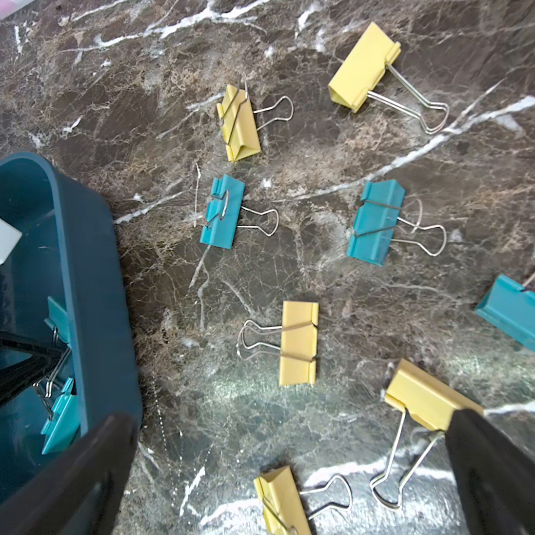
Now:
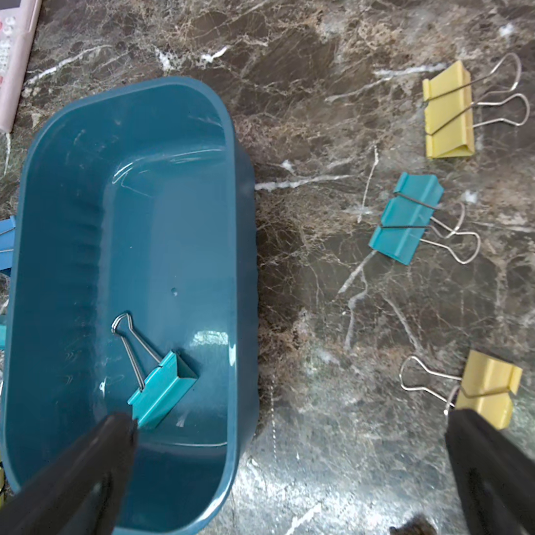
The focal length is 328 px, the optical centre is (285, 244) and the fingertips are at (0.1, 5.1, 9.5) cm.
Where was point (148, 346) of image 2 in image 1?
[52, 379]
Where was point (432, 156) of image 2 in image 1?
[233, 160]
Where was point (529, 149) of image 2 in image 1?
[299, 135]
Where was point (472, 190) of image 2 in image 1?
[267, 177]
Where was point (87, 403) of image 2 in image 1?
[9, 444]
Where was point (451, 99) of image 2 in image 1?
[231, 114]
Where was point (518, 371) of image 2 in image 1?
[315, 306]
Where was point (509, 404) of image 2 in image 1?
[316, 334]
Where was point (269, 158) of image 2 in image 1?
[124, 195]
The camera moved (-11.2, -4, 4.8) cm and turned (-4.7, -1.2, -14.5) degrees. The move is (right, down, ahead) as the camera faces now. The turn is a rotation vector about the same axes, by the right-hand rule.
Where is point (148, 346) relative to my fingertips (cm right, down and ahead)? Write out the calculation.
In image 1: (52, 379)
Lens distortion: small
Without the rotation = (52, 379) rotated by (4.7, 1.2, 14.5) degrees = (45, 288)
Parallax in x = 45 - 148 = -103 px
Pixels from centre = 45 - 285 = -240 px
Depth = (focal length * move right - pixels from centre * move ahead) / parallax = (328 * (-11.2) - (-240) * 4.8) / (-103) = (-3673.6 - (-1152)) / (-103) = -2521.6 / (-103) = 24.5 cm
Right of the camera ~ -10.3 cm
Down from the camera ~ 7.1 cm
Offset = (right, down, depth) - fingertips = (-10.3, 7.1, 24.5) - (0.1, 5.1, 9.5) = (-10.4, 2.0, 15.0) cm
If I closed now, would that point be between the fingertips? no
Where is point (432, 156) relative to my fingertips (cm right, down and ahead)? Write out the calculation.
In image 1: (233, 160)
Lens distortion: small
Without the rotation = (233, 160) rotated by (4.7, 1.2, 14.5) degrees = (265, 121)
Parallax in x = 265 - 432 = -167 px
Pixels from centre = 265 - 285 = -20 px
Depth = (focal length * move right - pixels from centre * move ahead) / parallax = (328 * (-11.2) - (-20) * 4.8) / (-167) = (-3673.6 - (-96)) / (-167) = -3577.6 / (-167) = 21.4 cm
Right of the camera ~ 9.6 cm
Down from the camera ~ -5.4 cm
Offset = (right, down, depth) - fingertips = (9.6, -5.4, 21.4) - (0.1, 5.1, 9.5) = (9.5, -10.5, 11.9) cm
If I closed now, would that point be between the fingertips? no
